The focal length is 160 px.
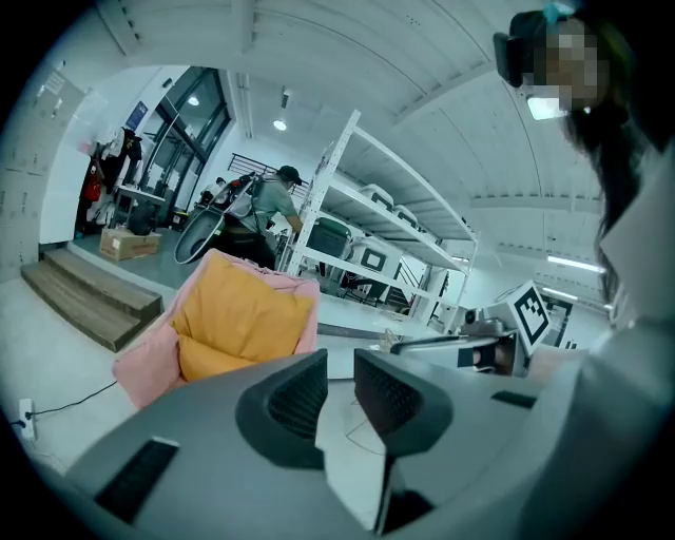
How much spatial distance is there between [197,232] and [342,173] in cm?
129.1

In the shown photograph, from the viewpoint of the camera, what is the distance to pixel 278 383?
0.208 feet

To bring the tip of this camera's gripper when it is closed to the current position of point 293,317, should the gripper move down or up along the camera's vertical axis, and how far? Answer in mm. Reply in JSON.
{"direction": "down", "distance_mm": 134}

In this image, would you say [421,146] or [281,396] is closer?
[281,396]

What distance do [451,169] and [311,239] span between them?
7.357ft

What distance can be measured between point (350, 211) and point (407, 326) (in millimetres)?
1279

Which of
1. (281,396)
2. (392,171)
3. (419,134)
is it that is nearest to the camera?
(281,396)

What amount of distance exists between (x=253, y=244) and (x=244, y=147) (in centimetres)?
632.9

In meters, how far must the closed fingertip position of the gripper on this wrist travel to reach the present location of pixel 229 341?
0.58

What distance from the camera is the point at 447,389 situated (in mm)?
46

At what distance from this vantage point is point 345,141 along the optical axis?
2.597 feet

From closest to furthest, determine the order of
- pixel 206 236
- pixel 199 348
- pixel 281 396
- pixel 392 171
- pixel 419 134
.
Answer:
pixel 281 396 < pixel 199 348 < pixel 206 236 < pixel 392 171 < pixel 419 134

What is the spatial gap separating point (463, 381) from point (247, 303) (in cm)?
65.3

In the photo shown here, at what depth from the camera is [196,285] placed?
19.92 inches

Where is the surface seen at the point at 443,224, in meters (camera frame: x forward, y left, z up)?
(1.580, -1.206, 0.542)

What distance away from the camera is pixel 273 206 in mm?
1035

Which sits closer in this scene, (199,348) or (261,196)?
(199,348)

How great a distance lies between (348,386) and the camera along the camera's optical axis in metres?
1.20

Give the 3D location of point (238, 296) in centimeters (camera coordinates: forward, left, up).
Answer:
(55.6, 38.0, -9.8)

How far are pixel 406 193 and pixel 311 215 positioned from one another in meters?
1.04

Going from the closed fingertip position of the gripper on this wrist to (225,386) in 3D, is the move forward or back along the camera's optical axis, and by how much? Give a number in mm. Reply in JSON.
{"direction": "back", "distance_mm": 56}

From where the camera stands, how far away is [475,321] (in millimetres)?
172

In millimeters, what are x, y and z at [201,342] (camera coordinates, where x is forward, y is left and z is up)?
(440, 482, -252)

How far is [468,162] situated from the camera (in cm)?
146.1

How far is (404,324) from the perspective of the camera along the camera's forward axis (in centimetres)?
159.5

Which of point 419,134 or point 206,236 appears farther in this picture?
point 419,134

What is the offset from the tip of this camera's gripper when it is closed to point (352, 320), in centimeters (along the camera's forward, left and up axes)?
(107.3, -11.0, -31.7)
